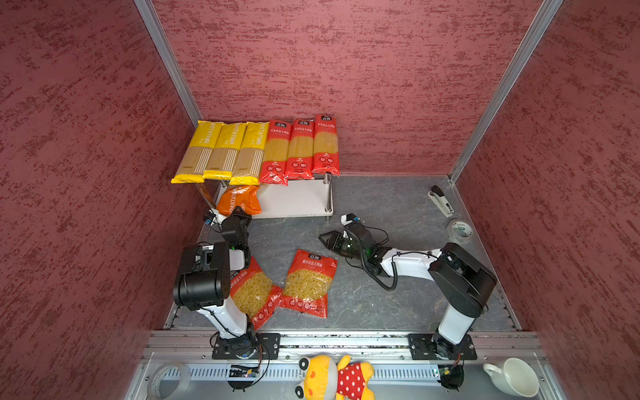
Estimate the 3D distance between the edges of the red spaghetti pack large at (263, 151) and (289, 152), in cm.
8.6
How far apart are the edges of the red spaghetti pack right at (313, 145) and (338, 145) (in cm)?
8.4
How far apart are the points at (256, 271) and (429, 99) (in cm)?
92.9
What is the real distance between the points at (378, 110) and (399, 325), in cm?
79.9
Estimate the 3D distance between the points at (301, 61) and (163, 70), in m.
0.475
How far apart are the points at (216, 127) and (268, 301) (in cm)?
63.5
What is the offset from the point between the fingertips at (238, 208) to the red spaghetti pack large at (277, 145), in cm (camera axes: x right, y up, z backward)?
18.3, 21.2, 14.4
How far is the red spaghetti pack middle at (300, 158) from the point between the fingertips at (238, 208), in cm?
36.4
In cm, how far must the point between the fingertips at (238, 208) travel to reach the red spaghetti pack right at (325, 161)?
42.1
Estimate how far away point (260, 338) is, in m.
0.765
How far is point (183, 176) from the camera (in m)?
0.715
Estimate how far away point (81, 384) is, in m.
0.557
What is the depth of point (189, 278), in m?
0.493
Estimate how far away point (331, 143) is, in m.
0.817
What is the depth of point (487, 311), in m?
0.829
